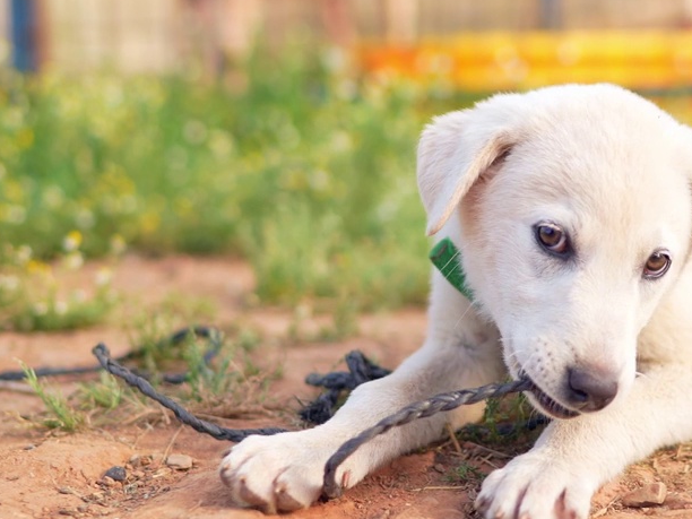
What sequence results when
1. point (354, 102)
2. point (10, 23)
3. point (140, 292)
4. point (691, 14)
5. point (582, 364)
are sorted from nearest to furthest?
point (582, 364), point (140, 292), point (354, 102), point (10, 23), point (691, 14)

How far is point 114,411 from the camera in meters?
2.95

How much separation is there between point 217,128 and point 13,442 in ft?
12.2

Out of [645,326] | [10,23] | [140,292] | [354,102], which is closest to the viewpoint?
[645,326]

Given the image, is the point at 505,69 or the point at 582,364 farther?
the point at 505,69

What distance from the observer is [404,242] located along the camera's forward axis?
4.80m

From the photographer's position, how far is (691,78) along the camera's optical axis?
6903 mm

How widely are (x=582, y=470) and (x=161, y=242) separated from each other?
3.16m

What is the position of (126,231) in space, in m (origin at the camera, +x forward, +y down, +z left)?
(5.16, -0.12, 0.94)

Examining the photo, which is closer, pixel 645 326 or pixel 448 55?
pixel 645 326

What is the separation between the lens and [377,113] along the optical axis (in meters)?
5.92

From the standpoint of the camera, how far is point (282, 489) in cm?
232

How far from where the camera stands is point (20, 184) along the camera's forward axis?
5429 millimetres

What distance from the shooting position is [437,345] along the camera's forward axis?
9.36 feet

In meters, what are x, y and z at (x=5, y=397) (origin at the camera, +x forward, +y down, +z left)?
(3.21, 0.36, 0.90)

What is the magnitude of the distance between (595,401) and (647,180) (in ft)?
1.77

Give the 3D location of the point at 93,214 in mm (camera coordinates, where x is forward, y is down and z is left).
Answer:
(5184, -199, 1089)

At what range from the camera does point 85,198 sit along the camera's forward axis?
17.6 ft

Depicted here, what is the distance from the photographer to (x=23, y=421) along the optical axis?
292 cm

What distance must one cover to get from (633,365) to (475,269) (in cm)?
49

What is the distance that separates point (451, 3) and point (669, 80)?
545cm

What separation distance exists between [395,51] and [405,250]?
322 centimetres
